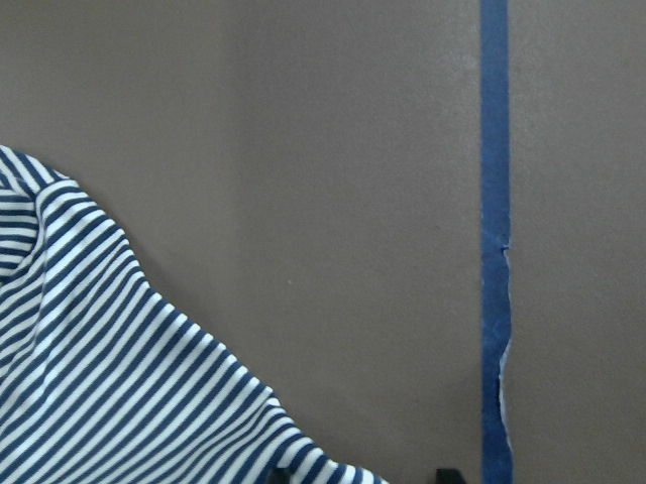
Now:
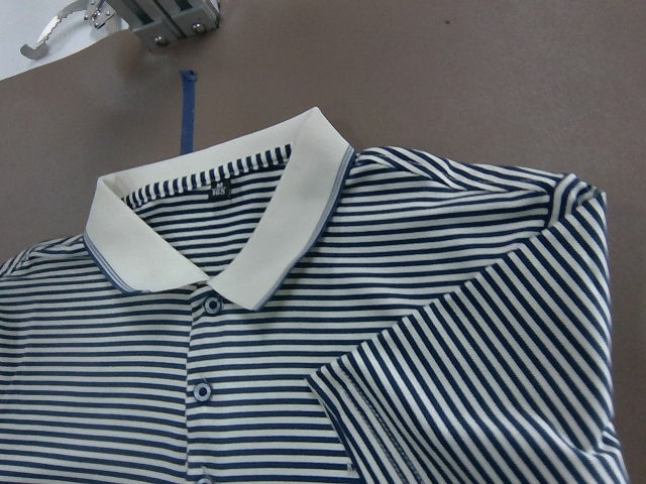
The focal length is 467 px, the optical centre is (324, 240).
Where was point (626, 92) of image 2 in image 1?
[178, 85]
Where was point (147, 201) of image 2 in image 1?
out of view
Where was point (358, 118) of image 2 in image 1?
out of view
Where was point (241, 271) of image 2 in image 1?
out of view
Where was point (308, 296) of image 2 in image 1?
out of view
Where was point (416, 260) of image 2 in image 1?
out of view
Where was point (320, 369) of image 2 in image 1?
out of view
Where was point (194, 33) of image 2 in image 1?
out of view
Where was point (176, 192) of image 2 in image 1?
out of view
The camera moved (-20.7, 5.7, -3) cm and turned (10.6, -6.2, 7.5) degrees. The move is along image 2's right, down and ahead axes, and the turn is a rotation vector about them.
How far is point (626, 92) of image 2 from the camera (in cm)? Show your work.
In image 1: (178, 85)
Lens distortion: small
With the camera's turn undone = (178, 85) rotated by (-10.6, 6.2, -7.5) degrees = (224, 195)
Disparity in x = 224 - 626 = -402 px
Pixels from centre = 224 - 324 = -100 px
Depth = (focal length * move right - pixels from centre * move ahead) / disparity = (467 * (-20.7) - (-100) * (-3)) / (-402) = (-9666.9 - 300) / (-402) = -9966.9 / (-402) = 24.8 cm
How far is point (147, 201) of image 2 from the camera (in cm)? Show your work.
In image 1: out of view, so can't triangulate
Depth ≈ 31.5 cm
